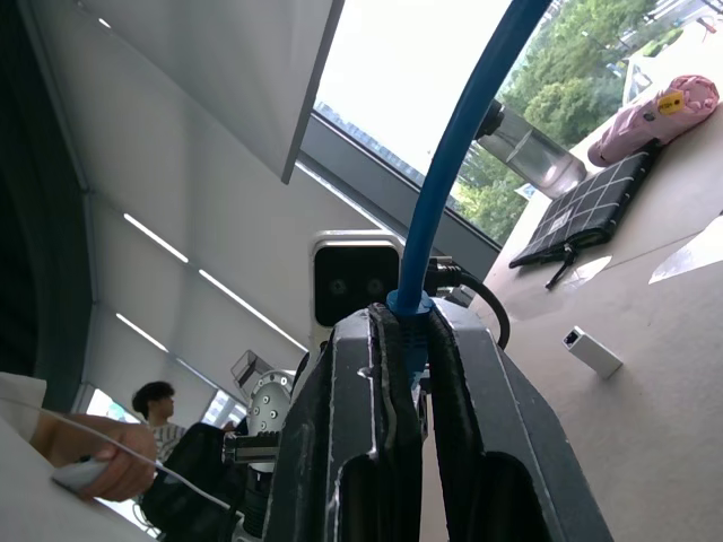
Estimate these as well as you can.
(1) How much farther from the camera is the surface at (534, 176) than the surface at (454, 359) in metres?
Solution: The surface at (534, 176) sits 0.593 metres further back.
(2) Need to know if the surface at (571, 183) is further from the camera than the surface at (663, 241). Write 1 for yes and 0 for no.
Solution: 1
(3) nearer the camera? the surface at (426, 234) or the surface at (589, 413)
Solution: The surface at (426, 234) is closest.
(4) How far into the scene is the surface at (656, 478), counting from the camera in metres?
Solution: Depth: 0.228 metres.
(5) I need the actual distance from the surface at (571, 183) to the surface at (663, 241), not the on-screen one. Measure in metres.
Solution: Somewhere around 0.292 metres.
